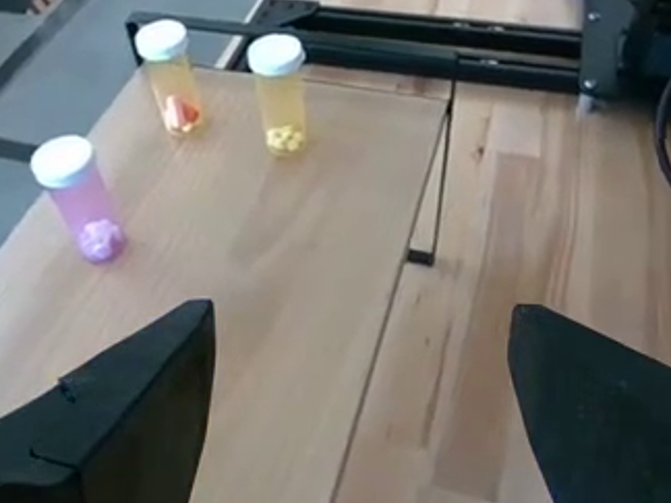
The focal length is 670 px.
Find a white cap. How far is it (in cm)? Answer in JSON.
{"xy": [276, 56], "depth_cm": 33.1}
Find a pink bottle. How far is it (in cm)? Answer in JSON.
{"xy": [65, 168], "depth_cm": 28.7}
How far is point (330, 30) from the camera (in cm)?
68.5
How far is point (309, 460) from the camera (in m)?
0.25
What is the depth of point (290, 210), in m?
0.33
